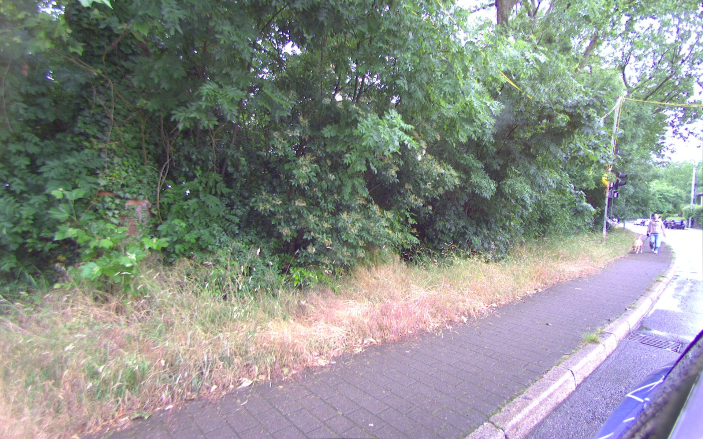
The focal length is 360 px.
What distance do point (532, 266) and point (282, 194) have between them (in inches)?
208

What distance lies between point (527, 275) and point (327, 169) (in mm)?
4216

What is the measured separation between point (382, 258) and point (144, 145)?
12.8 ft

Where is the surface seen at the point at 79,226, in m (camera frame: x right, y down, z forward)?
(-2.50, 0.10, 3.40)

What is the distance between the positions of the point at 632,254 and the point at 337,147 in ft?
46.1

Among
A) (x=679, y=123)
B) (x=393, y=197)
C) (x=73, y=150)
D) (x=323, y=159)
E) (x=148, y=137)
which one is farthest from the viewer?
(x=679, y=123)

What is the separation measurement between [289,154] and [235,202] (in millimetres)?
1014

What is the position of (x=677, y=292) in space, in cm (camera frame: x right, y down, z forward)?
(666, 150, 731)

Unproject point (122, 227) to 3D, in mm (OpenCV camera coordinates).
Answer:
(-2399, 125, 3895)

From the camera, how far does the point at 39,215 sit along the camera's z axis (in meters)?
3.37

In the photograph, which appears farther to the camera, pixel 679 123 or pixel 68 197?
pixel 679 123

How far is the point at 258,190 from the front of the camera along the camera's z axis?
4.75 metres

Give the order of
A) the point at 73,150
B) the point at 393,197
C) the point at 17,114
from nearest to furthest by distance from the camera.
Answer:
the point at 17,114 < the point at 73,150 < the point at 393,197

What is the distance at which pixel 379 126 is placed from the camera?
11.5 ft

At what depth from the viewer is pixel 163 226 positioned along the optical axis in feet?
13.3

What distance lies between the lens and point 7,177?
331 cm

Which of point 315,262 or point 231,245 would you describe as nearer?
point 231,245

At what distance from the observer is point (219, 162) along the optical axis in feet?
15.3

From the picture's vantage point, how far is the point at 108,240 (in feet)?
11.2

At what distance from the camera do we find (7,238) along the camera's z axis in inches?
125

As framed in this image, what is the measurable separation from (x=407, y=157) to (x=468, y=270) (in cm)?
212

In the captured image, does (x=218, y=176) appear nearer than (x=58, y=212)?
No

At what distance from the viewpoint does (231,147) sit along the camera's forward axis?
4397 mm
